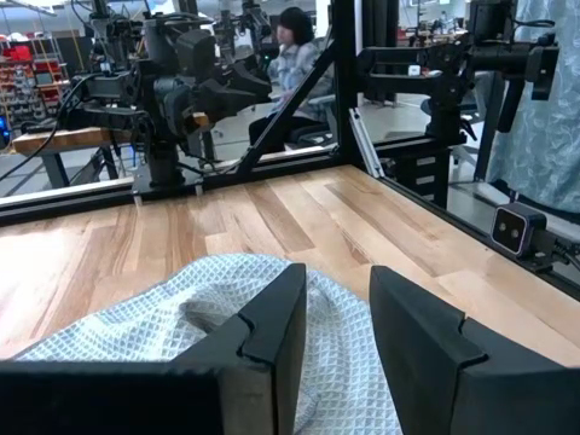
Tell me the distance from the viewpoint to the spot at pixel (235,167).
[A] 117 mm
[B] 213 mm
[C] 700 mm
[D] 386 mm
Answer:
[C] 700 mm
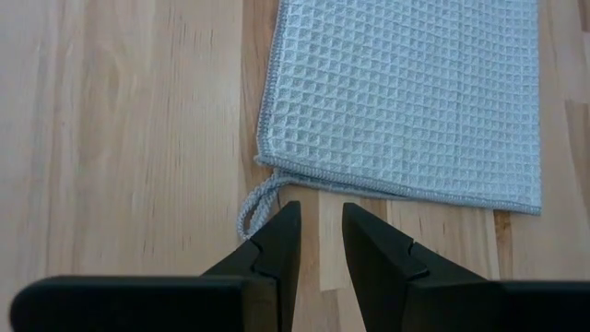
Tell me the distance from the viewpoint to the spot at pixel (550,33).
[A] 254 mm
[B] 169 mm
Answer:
[A] 254 mm
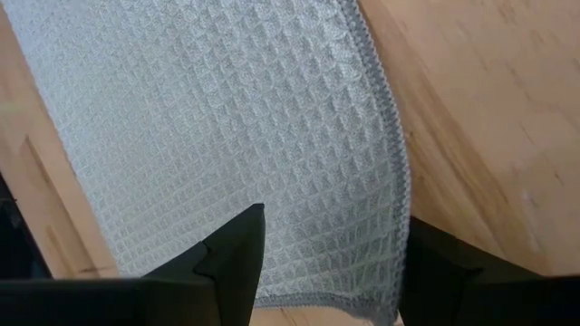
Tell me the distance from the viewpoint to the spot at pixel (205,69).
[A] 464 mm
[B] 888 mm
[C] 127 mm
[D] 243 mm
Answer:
[C] 127 mm
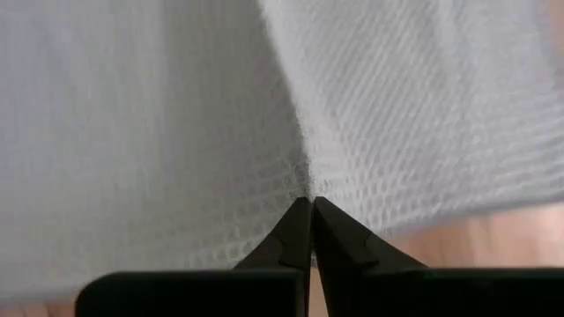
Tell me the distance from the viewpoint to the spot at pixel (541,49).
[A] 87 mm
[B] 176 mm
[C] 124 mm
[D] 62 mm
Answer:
[B] 176 mm
